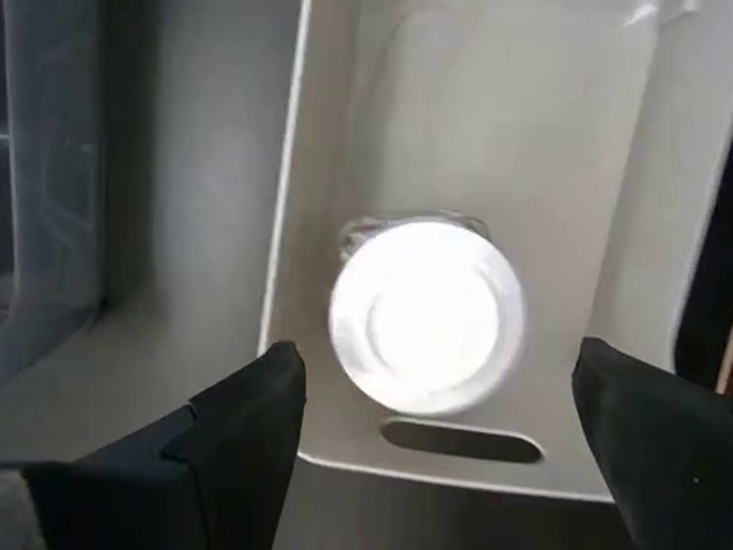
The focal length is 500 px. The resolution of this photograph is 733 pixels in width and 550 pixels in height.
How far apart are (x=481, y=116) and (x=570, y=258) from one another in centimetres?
7.2

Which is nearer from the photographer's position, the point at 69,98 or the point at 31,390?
the point at 69,98

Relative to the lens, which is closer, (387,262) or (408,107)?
(387,262)

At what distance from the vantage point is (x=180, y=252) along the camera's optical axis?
0.698ft

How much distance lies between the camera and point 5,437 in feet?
0.75

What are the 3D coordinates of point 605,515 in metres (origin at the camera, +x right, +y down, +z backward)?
(0.118, 0.119, -0.235)

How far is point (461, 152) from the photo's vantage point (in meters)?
0.20

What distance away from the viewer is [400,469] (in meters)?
0.14

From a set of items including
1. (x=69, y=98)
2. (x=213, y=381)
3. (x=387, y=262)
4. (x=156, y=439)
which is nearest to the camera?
(x=156, y=439)

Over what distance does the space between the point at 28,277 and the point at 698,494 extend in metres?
0.19

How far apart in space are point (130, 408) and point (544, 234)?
198 mm

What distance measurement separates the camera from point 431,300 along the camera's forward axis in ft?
0.35

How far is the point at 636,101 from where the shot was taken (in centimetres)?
19.6

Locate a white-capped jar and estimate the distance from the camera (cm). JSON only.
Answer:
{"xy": [425, 312], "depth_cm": 10.6}

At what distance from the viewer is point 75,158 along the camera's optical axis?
0.638 feet

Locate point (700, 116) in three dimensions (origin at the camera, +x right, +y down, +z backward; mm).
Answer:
(117, -55, -166)

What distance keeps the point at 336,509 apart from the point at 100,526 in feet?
0.70

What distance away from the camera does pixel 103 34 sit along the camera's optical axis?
19.8cm
